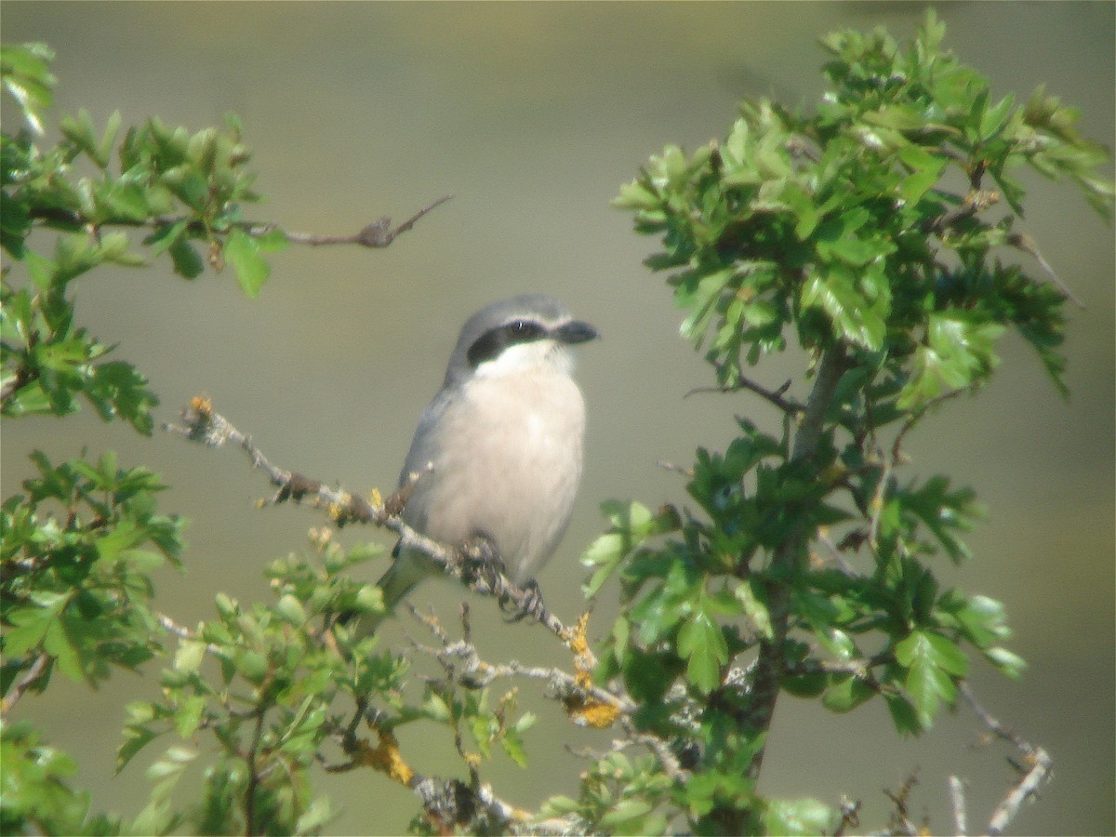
[INFO] length estimate for the dead twig located at [374, 513]: 20.0 cm.
[INFO] the branch located at [789, 559] to the thorny branch located at [255, 229] dist: 26.7 cm.
[INFO] depth at the branch located at [789, 559]: 75.8 cm.
